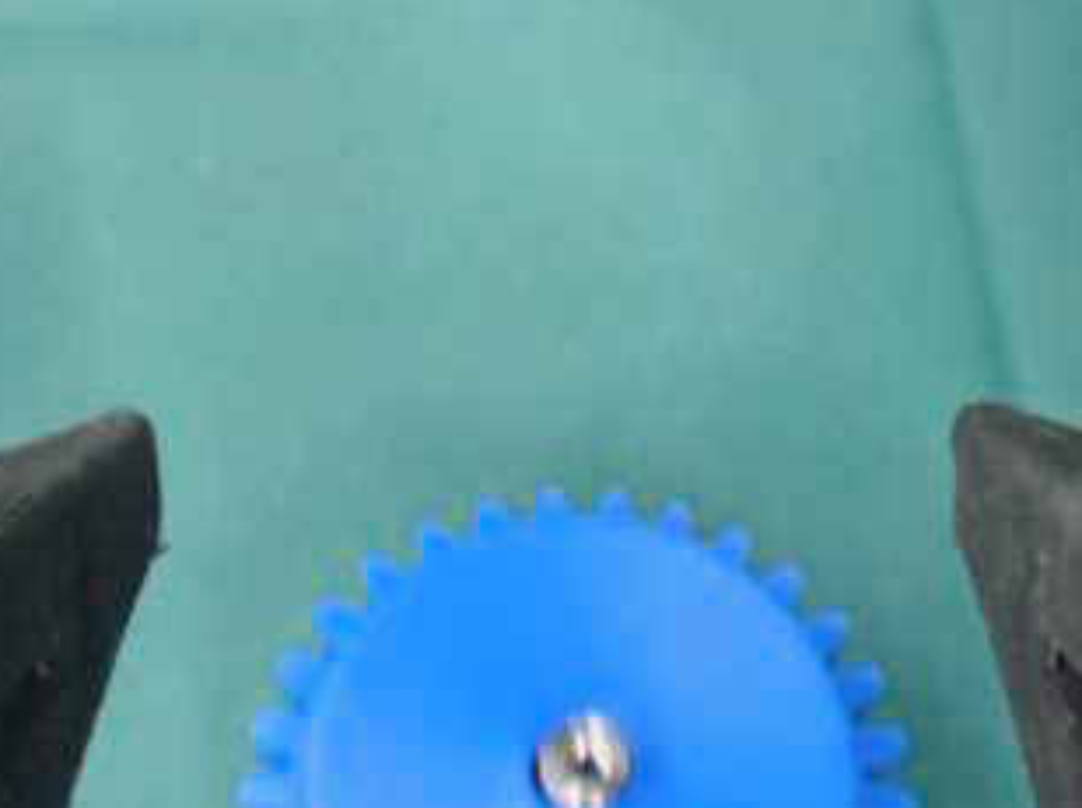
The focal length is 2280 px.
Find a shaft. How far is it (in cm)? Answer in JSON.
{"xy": [579, 767], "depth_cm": 29.1}
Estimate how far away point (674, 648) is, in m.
0.299
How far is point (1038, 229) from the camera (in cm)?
37.3
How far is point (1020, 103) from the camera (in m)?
0.385
